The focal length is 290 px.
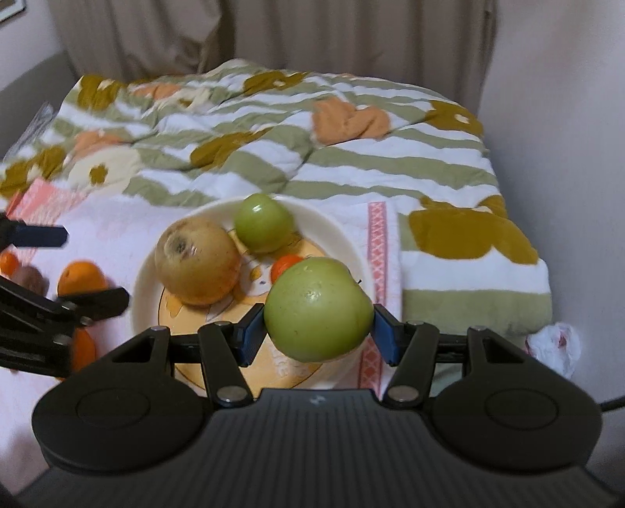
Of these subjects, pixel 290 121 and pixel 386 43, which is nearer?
pixel 290 121

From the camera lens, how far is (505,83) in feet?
2.44

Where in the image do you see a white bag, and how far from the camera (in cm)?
(555, 344), 43.2 cm

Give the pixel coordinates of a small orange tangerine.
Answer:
(285, 266)

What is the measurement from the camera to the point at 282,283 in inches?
5.09

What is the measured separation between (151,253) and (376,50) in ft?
4.04

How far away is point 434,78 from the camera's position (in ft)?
3.60

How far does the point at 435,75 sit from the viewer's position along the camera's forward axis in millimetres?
1083

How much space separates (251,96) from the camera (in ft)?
3.00

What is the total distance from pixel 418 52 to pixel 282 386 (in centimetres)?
132.9

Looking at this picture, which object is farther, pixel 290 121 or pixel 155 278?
pixel 290 121

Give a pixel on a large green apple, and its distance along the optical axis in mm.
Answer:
[318, 309], 115 mm

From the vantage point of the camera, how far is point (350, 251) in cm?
23.8

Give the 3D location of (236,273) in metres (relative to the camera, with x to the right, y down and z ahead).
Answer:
(-0.064, 0.026, 0.224)

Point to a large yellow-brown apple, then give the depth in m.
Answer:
(197, 262), 0.197 m

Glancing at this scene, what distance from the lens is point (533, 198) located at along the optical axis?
648 millimetres

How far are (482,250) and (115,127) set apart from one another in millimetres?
1090

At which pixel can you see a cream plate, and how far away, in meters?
(344,238), 0.244 meters

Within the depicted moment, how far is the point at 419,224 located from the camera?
44.5 cm

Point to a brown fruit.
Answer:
[27,278]

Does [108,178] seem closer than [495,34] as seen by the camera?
Yes

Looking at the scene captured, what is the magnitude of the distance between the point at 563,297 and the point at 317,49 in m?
1.28

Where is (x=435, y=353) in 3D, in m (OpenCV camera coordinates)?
(0.035, 0.033, 0.076)
